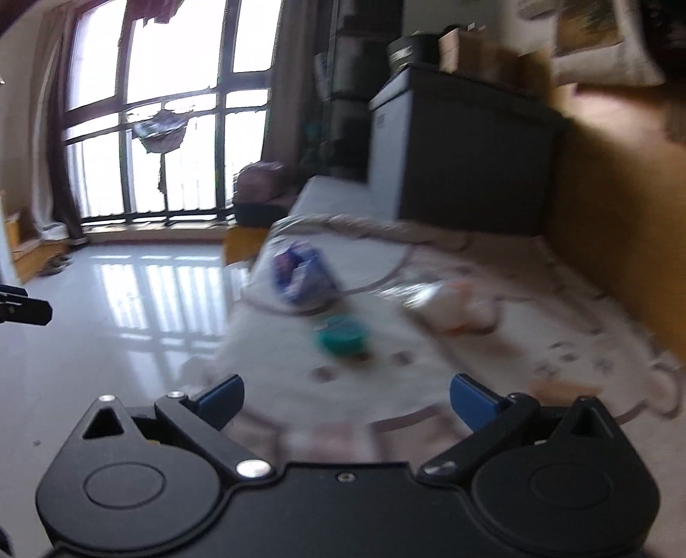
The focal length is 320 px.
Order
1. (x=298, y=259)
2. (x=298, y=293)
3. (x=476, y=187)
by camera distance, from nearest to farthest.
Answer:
(x=298, y=293) → (x=298, y=259) → (x=476, y=187)

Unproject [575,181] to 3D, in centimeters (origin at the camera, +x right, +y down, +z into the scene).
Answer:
(47.9, -25.0, 52.4)

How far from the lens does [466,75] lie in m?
0.479

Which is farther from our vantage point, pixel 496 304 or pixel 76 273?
pixel 76 273

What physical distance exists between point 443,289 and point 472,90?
0.441 m

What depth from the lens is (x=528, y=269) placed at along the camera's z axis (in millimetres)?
556

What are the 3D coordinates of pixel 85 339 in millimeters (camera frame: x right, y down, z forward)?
(-1176, 178, 1047)

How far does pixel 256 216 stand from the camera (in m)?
1.459

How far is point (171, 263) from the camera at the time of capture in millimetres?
1744

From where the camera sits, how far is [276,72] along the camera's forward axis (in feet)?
4.925

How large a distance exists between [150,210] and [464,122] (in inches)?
91.39

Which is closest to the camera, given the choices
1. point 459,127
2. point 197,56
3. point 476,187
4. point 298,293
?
point 298,293

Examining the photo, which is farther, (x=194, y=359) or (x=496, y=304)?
(x=194, y=359)

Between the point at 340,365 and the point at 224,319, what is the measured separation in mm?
1138

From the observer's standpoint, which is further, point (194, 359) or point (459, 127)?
point (194, 359)

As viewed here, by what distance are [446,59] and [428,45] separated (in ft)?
0.356

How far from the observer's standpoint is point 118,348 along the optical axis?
104.0 centimetres

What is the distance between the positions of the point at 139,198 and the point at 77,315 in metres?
1.189

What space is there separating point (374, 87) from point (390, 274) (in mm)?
1052

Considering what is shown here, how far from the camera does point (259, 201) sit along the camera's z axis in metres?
1.446

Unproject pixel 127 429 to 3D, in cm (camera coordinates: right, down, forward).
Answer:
(-5.6, 3.3, 6.1)

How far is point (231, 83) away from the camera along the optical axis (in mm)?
1631

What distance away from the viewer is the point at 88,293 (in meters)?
1.360
